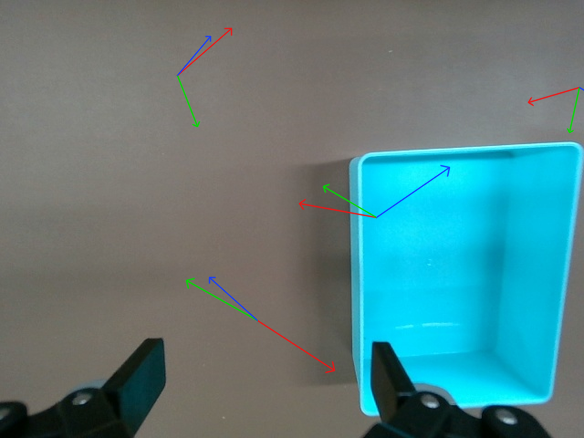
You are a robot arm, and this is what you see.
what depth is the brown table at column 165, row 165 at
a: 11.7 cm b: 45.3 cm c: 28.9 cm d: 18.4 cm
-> b: 45.3 cm
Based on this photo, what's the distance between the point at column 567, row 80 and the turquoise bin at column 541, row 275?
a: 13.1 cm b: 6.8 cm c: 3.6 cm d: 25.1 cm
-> d: 25.1 cm
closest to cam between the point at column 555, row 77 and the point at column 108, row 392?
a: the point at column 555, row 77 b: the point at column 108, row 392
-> b: the point at column 108, row 392
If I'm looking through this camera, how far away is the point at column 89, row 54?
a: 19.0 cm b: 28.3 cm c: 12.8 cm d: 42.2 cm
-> d: 42.2 cm
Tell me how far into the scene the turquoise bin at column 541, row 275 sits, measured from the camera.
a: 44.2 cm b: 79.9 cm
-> a: 44.2 cm
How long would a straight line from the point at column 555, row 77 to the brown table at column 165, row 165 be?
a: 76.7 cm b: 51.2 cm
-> b: 51.2 cm
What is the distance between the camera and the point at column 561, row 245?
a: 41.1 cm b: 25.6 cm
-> a: 41.1 cm
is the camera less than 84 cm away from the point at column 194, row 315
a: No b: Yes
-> b: Yes
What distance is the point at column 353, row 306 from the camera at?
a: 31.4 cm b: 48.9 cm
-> b: 48.9 cm
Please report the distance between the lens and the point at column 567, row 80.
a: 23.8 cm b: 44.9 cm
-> b: 44.9 cm
